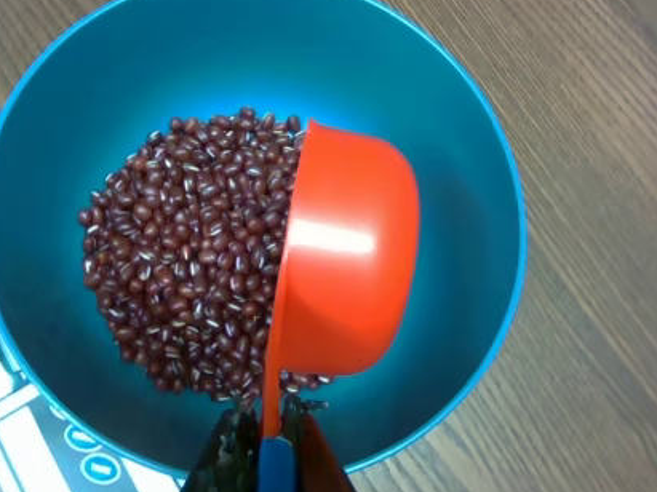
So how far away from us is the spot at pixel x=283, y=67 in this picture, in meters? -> 0.213 m.
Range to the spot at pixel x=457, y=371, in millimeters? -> 160 mm.
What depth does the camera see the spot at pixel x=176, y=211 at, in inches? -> 7.8 in.
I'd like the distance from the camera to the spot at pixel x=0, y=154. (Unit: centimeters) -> 14.6 cm.
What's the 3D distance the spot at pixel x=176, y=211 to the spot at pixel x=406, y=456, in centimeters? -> 15.4 cm.
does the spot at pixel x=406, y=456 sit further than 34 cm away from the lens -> No.
